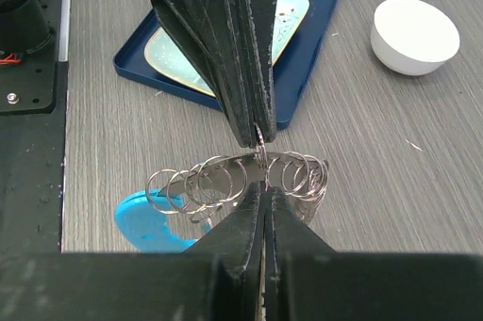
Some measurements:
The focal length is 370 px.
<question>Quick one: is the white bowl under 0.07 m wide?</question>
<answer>nope</answer>
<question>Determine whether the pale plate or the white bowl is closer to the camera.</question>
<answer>the pale plate</answer>
